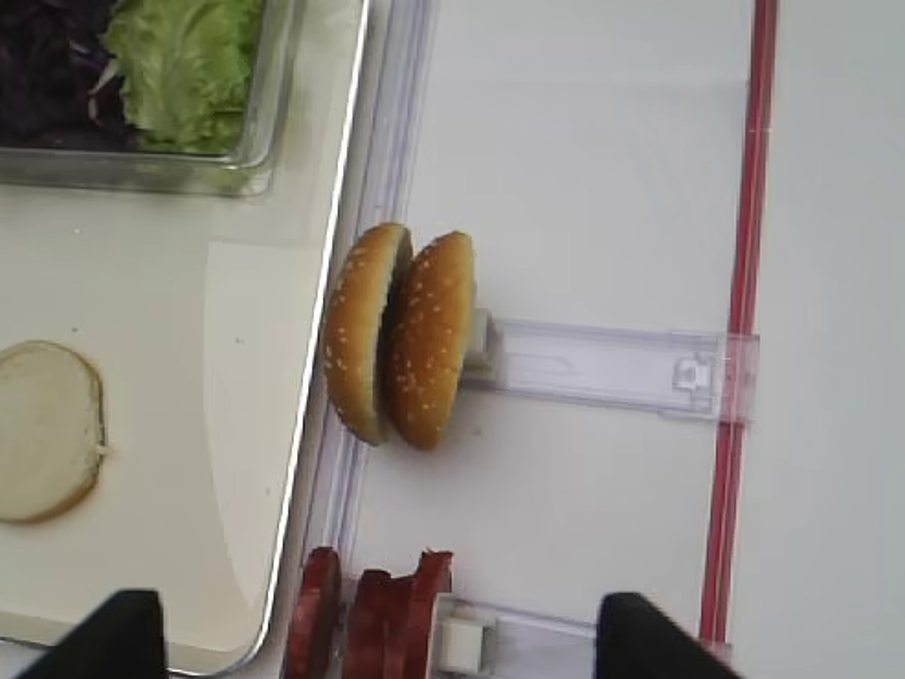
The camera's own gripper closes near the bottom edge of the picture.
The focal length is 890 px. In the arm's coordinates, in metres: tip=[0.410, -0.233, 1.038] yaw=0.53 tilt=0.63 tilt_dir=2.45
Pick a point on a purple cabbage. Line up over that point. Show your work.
Purple cabbage: at (21, 81)
Going straight down, the gripper lands at: (536, 620)
Gap right in the picture ~ -0.250 m
Gap up in the picture ~ 0.268 m
Picture right, in the arm's axes = (cos(yaw), sin(yaw)) = (cos(0.53), sin(0.53)) = (0.863, 0.506)
Picture up, in the arm's axes = (-sin(yaw), cos(yaw)) = (-0.506, 0.863)
Move = gap right * picture right + gap up * picture up = -0.250 * (0.863, 0.506) + 0.268 * (-0.506, 0.863) = (-0.351, 0.105) m
Target = tip + move = (0.410, -0.233) + (-0.351, 0.105) = (0.059, -0.128) m
Length of the move = sqrt((-0.351)**2 + 0.105**2) = 0.366 m
Already lined up (within 0.02 m)? 0.366 >= 0.02, so no
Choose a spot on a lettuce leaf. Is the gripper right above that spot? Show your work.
Lettuce leaf: at (184, 54)
Going straight down, the gripper lands at: (536, 620)
Gap right in the picture ~ -0.159 m
Gap up in the picture ~ 0.269 m
Picture right, in the arm's axes = (cos(yaw), sin(yaw)) = (cos(0.53), sin(0.53)) = (0.863, 0.506)
Picture up, in the arm's axes = (-sin(yaw), cos(yaw)) = (-0.506, 0.863)
Move = gap right * picture right + gap up * picture up = -0.159 * (0.863, 0.506) + 0.269 * (-0.506, 0.863) = (-0.273, 0.152) m
Target = tip + move = (0.410, -0.233) + (-0.273, 0.152) = (0.137, -0.081) m
Length of the move = sqrt((-0.273)**2 + 0.152**2) = 0.312 m
Lined up (within 0.02 m)? 0.312 >= 0.02, so no
